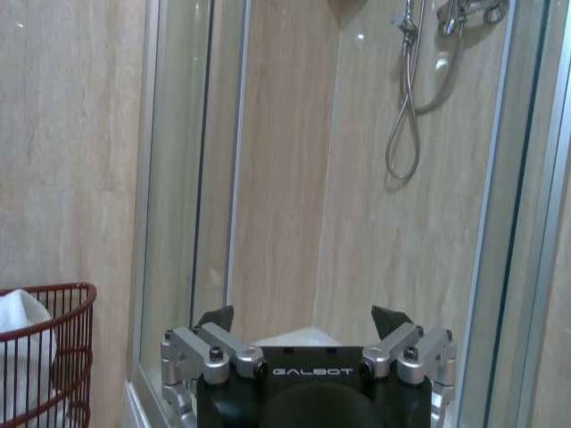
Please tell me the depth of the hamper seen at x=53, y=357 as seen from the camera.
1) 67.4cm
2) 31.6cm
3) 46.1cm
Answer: 1
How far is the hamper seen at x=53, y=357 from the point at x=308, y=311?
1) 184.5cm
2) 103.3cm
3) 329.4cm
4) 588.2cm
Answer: 2
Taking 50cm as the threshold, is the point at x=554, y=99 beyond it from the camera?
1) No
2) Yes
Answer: 2
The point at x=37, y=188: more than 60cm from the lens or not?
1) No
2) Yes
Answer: 2
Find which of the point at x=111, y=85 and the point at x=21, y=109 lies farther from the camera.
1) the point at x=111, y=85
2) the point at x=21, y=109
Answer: 1
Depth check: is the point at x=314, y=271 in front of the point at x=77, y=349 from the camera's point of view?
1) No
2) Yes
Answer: 1
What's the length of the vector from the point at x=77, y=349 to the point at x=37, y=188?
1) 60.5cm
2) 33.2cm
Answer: 2
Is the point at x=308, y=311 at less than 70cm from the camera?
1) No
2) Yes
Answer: 1
